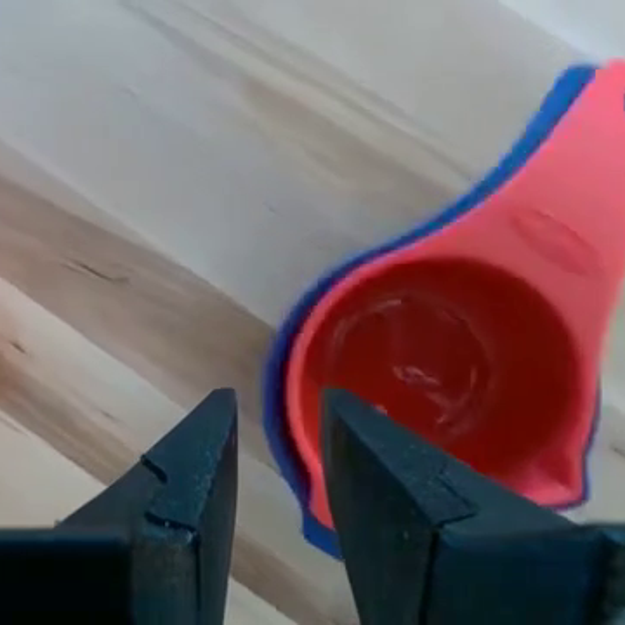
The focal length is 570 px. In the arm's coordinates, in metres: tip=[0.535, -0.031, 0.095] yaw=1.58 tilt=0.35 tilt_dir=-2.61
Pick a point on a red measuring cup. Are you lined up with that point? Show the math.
Red measuring cup: pixel (457, 330)
Where the gripper would land: (298, 375)
Offset right in the picture ≈ 0.048 m
Offset up in the picture ≈ 0.010 m
Picture right, in the arm's axes = (cos(yaw), sin(yaw)) = (cos(1.58), sin(1.58)) = (-0.009, 1.000)
Picture up, in the arm's axes = (-sin(yaw), cos(yaw)) = (-1.000, -0.009)
Move = offset right × picture right + offset up × picture up = 0.048 × (-0.009, 1.000) + 0.010 × (-1.000, -0.009) = (-0.010, 0.048) m
Target = tip + move = (0.535, -0.031) + (-0.010, 0.048) = (0.525, 0.017) m
Distance to move = √((-0.010)² + 0.048²) = 0.049 m
Lined up (within 0.02 m)? 0.049 ≥ 0.02, so no
